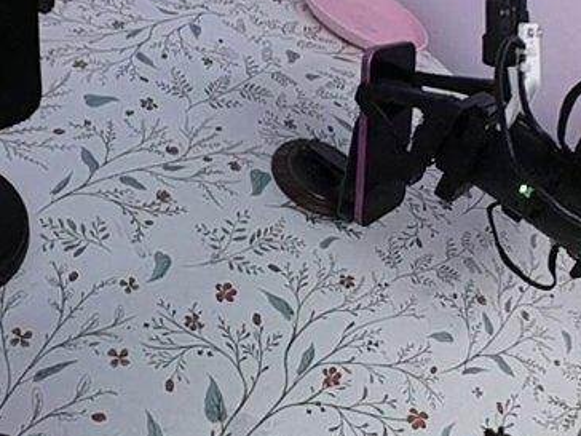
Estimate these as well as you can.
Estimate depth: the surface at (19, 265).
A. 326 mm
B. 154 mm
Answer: A. 326 mm
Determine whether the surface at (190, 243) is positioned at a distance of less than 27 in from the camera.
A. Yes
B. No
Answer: A. Yes
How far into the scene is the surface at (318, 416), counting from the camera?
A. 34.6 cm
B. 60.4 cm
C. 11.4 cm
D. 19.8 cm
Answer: A. 34.6 cm
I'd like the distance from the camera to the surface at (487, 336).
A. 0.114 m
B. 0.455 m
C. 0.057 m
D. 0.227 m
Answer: B. 0.455 m
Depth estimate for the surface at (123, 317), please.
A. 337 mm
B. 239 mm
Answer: A. 337 mm
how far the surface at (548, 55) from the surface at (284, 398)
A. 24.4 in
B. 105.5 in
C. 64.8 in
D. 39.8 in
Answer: A. 24.4 in
